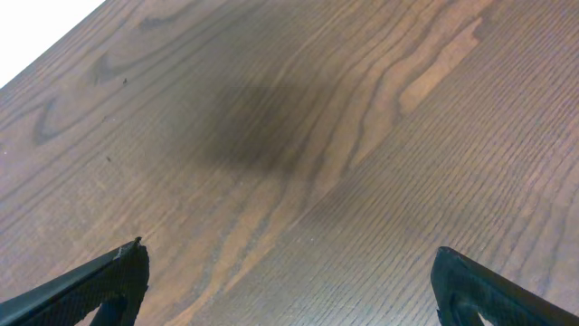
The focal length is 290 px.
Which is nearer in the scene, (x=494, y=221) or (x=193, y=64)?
(x=494, y=221)

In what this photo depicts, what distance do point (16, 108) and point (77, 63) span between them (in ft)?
0.27

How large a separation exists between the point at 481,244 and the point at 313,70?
0.686ft

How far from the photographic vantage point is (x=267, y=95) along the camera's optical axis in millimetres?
287

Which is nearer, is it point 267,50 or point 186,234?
point 186,234

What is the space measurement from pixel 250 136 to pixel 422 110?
159mm

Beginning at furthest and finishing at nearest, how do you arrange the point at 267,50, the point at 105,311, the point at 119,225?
the point at 267,50, the point at 119,225, the point at 105,311

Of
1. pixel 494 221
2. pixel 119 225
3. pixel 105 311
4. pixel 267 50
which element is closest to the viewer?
pixel 105 311

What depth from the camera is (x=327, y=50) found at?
29.1 centimetres

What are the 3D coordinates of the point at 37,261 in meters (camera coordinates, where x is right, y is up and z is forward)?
(-0.237, -0.095, 0.277)

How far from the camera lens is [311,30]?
0.30 metres

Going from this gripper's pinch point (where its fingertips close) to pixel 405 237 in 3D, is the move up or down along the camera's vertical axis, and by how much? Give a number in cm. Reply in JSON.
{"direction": "down", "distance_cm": 2.7}

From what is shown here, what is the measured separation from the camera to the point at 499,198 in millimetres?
235

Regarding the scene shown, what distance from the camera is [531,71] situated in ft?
0.85

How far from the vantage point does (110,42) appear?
33.2 centimetres

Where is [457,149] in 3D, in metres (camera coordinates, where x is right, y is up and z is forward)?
(0.146, 0.010, 0.250)

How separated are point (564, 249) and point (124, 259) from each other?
0.29 m

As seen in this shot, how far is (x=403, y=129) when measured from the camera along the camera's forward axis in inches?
10.24

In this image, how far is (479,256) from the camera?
227 millimetres

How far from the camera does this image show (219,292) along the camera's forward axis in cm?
24.7

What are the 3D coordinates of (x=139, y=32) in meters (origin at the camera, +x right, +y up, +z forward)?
(-0.167, 0.147, 0.330)

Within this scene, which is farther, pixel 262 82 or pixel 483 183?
pixel 262 82

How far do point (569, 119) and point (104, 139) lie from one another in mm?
428

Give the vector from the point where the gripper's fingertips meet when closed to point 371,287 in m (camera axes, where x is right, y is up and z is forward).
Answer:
(0.067, -0.065, 0.137)

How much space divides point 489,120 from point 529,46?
3.27 inches

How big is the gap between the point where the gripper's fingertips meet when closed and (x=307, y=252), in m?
0.16

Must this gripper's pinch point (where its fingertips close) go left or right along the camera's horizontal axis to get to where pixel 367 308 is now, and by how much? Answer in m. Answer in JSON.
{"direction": "right", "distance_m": 0.064}
